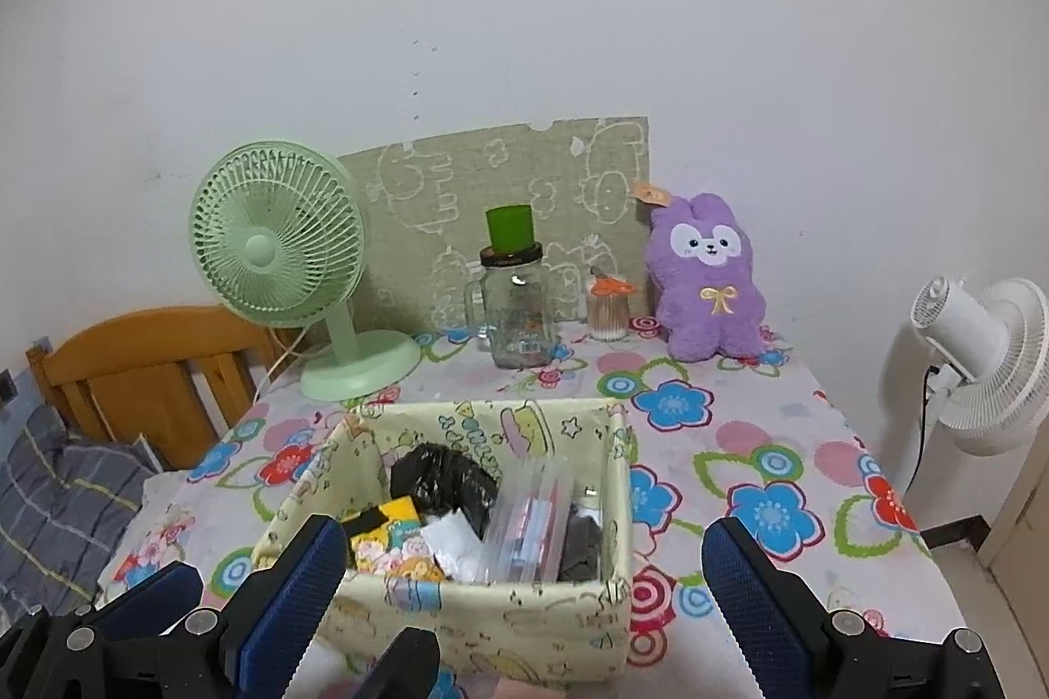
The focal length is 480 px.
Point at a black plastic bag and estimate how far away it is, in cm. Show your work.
Pixel: (438, 477)
Endpoints: (432, 515), (456, 451)
Apparent span = sqrt((456 - 432)^2 + (515 - 451)^2) = 68 px
Physical span: about 4.7 cm
Distance from the camera = focal length * physical span / apparent span = 480 * 4.7 / 68 = 33.2 cm
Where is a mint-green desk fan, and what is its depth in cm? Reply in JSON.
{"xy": [277, 241], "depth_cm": 42.3}
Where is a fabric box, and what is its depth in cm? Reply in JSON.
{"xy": [559, 632], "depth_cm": 20.5}
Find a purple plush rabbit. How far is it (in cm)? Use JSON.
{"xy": [711, 308], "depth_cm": 51.6}
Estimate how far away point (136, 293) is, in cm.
70.6
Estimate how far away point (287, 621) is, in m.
0.077
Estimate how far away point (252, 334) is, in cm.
69.8
